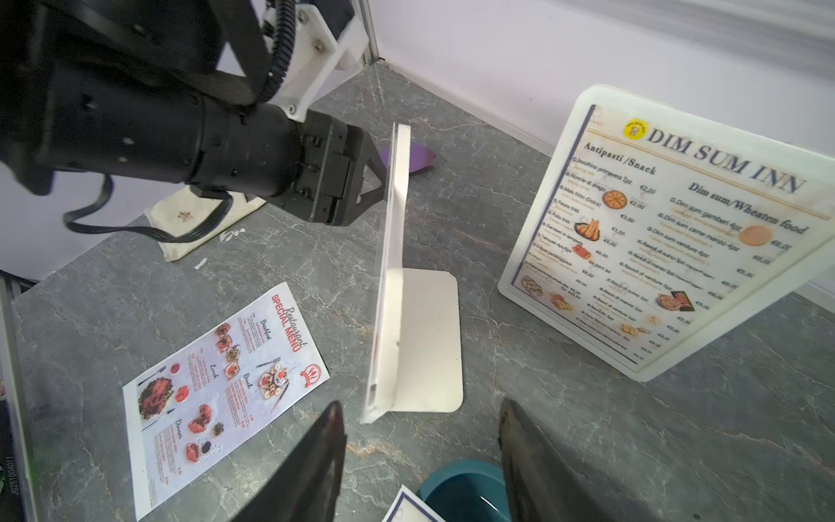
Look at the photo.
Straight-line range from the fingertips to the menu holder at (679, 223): 22.3 cm.
